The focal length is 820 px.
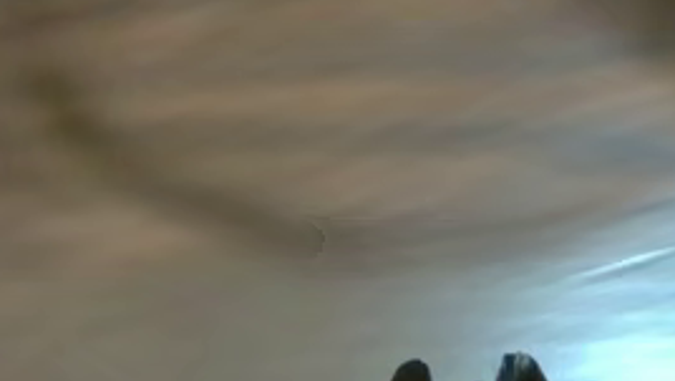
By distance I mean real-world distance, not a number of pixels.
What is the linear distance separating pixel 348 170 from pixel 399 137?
0.047 feet

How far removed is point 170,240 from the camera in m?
0.204

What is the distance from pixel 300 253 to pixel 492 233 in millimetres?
46

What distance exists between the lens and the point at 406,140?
0.165 metres

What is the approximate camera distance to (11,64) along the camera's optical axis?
21.7 cm

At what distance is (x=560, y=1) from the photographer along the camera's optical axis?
0.468 ft

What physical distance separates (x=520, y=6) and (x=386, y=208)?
0.166 ft

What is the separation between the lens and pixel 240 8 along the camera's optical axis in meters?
0.178

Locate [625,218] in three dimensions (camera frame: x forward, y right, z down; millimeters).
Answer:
(146, 54, 5)

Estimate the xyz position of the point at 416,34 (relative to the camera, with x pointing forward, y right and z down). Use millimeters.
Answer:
(159, 16, -31)

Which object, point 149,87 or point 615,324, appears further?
point 149,87

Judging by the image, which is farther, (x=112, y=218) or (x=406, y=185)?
(x=112, y=218)

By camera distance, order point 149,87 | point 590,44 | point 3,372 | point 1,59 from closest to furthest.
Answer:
point 590,44
point 149,87
point 1,59
point 3,372

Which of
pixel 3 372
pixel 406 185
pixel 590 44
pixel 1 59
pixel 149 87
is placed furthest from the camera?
pixel 3 372

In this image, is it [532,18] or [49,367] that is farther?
[49,367]

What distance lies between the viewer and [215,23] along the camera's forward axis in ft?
0.598

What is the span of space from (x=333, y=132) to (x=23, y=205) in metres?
0.098

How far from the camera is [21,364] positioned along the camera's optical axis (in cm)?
24.3

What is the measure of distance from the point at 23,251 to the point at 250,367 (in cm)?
7.4

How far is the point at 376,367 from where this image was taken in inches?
7.20

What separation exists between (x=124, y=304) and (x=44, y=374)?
41 millimetres

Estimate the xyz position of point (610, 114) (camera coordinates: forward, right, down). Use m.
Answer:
(0.143, 0.050, -0.014)

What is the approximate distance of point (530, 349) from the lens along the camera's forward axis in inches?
6.40
